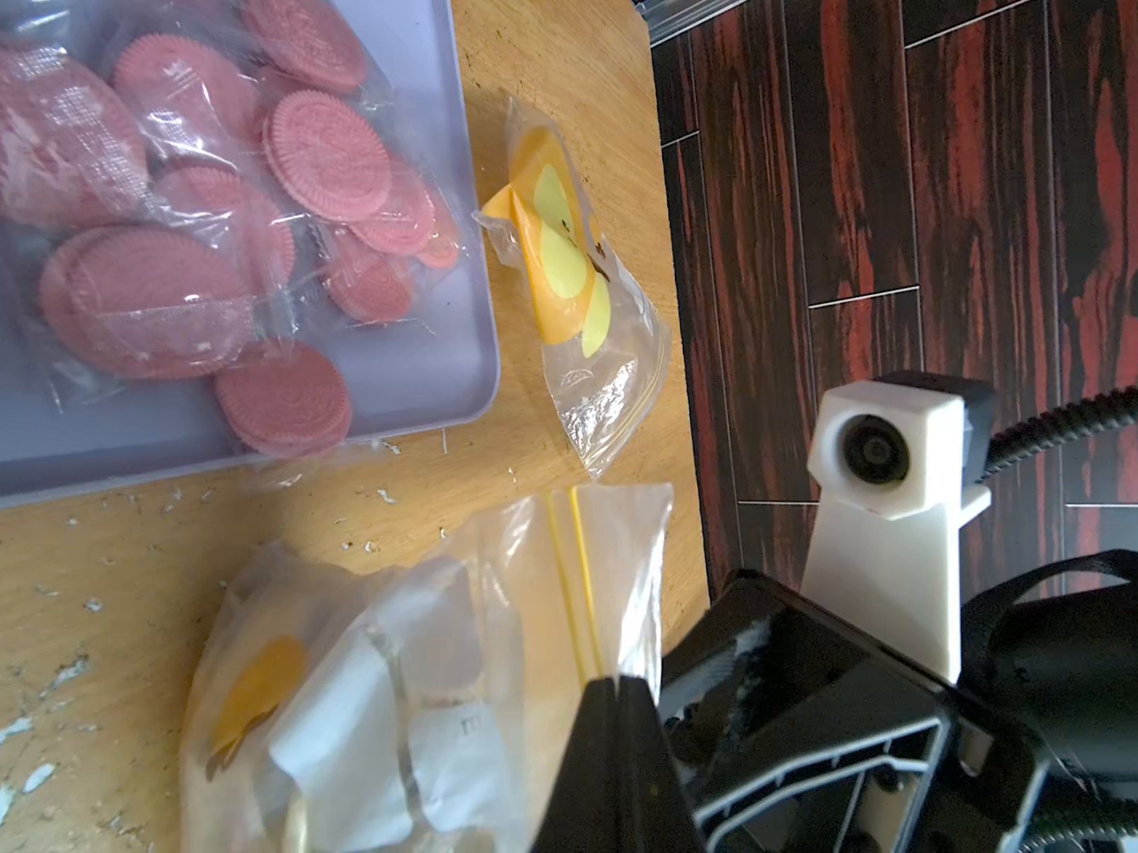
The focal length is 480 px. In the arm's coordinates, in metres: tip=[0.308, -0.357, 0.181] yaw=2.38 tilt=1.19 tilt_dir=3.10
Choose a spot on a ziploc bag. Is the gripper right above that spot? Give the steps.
Ziploc bag: pixel (607, 335)
Spot straight below the gripper: (215, 632)
Offset right in the image ≈ 0.176 m
Offset up in the image ≈ 0.153 m
Image right, in the arm's axes = (cos(yaw), sin(yaw)) = (cos(2.38), sin(2.38)) = (-0.724, 0.690)
Image up, in the arm's axes = (-sin(yaw), cos(yaw)) = (-0.690, -0.724)
Move = offset right × image right + offset up × image up = 0.176 × (-0.724, 0.690) + 0.153 × (-0.690, -0.724) = (-0.233, 0.011) m
Target = tip + move = (0.308, -0.357) + (-0.233, 0.011) = (0.075, -0.346) m
Distance to move = √((-0.233)² + 0.011²) = 0.233 m
Lined up (within 0.02 m)? 0.233 ≥ 0.02, so no
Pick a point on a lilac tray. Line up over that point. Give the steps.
Lilac tray: pixel (128, 439)
Spot straight below the gripper: (215, 632)
Offset right in the image ≈ -0.030 m
Offset up in the image ≈ 0.060 m
Image right, in the arm's axes = (cos(yaw), sin(yaw)) = (cos(2.38), sin(2.38)) = (-0.724, 0.690)
Image up, in the arm's axes = (-sin(yaw), cos(yaw)) = (-0.690, -0.724)
Move = offset right × image right + offset up × image up = -0.030 × (-0.724, 0.690) + 0.060 × (-0.690, -0.724) = (-0.020, -0.064) m
Target = tip + move = (0.308, -0.357) + (-0.020, -0.064) = (0.288, -0.421) m
Distance to move = √((-0.020)² + (-0.064)²) = 0.067 m
Already lined up (within 0.02 m)? 0.067 ≥ 0.02, so no
